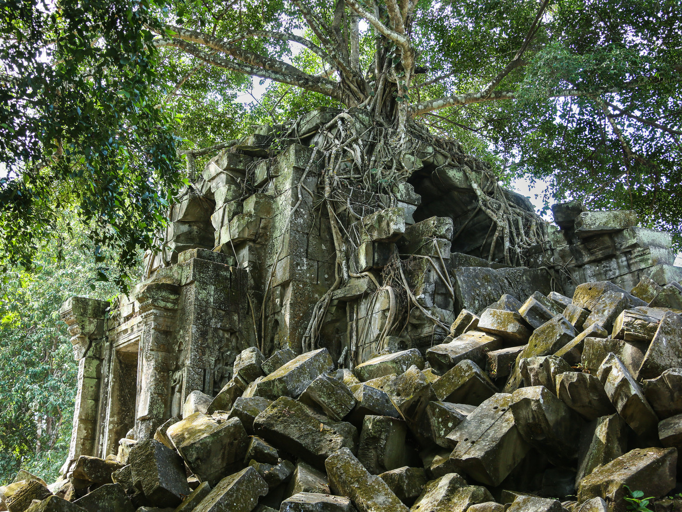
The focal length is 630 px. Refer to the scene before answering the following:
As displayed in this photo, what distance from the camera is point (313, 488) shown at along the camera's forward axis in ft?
11.9

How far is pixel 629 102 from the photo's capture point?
9.62 meters

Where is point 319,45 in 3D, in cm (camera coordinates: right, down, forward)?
(-44, -443, 1323)

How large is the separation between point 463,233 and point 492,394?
4.83m

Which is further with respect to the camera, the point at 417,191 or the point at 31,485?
the point at 417,191

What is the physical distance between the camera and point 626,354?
3716mm

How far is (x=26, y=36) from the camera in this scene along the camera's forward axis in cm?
504

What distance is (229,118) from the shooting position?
13567 millimetres

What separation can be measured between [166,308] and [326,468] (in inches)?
175

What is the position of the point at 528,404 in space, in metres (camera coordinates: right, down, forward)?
(1.08, 0.86, 3.61)

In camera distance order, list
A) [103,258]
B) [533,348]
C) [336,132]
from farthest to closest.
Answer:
[336,132]
[103,258]
[533,348]

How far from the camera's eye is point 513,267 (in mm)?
7615

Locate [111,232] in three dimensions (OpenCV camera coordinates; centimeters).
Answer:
(-466, -49, 1280)

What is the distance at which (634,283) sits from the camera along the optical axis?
255 inches

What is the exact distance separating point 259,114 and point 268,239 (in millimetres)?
6685

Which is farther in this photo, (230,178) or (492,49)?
(492,49)

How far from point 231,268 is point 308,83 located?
13.6ft

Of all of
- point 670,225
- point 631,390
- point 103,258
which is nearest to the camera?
point 631,390

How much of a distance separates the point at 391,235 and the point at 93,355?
4919mm

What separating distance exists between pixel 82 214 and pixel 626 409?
4.64 m

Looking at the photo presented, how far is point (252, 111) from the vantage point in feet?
45.8

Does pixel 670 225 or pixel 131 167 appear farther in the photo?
pixel 670 225

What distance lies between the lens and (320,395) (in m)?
4.20
